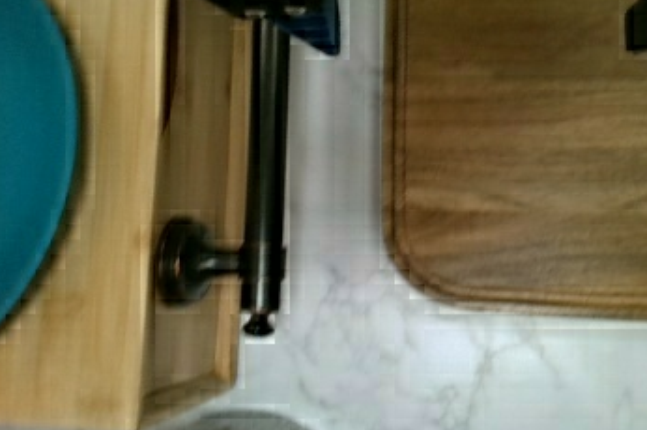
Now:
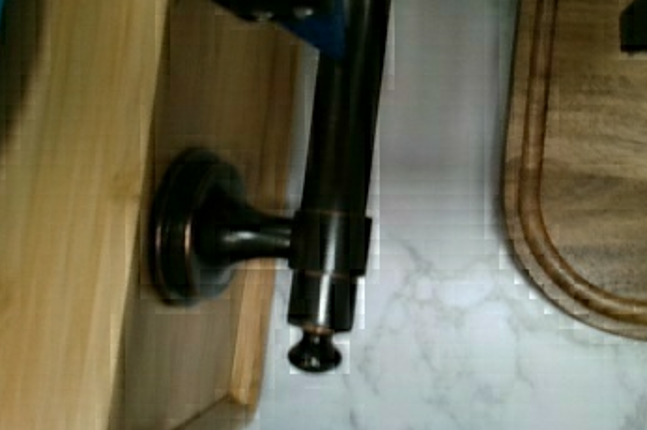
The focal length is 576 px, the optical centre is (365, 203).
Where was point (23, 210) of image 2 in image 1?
[88, 256]
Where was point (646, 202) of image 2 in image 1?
[471, 224]
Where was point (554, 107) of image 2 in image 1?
[409, 170]
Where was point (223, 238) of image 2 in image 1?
[197, 265]
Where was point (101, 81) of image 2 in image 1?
[126, 186]
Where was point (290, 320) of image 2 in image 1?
[243, 309]
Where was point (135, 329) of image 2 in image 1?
[151, 317]
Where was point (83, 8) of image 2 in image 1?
[114, 149]
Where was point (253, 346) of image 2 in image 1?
[230, 341]
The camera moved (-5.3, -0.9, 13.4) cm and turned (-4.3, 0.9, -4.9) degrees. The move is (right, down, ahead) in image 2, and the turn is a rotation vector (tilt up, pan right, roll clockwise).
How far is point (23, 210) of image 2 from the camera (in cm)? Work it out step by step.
In image 1: (88, 256)
Lens distortion: small
Corrected for the turn = (88, 256) rotated by (4.3, -0.9, 4.9) degrees = (76, 189)
Shift in x = 76 - 23 = 53 px
Pixels from centre = 76 - 365 = -289 px
Depth = (focal length · move right - pixels from centre · move ahead) / shift = (576 · (-5.3) - (-289) · 13.4) / 53 = (-3052.8 - (-3872.6)) / 53 = 819.8 / 53 = 15.5 cm
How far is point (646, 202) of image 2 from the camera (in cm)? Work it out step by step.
In image 1: (471, 224)
Lens distortion: small
Corrected for the turn = (471, 224) rotated by (4.3, -0.9, 4.9) degrees = (461, 189)
Shift in x = 461 - 646 = -185 px
Pixels from centre = 461 - 365 = 96 px
Depth = (focal length · move right - pixels from centre · move ahead) / shift = (576 · (-5.3) - 96 · 13.4) / (-185) = (-3052.8 - 1286.4) / (-185) = -4339.2 / (-185) = 23.5 cm
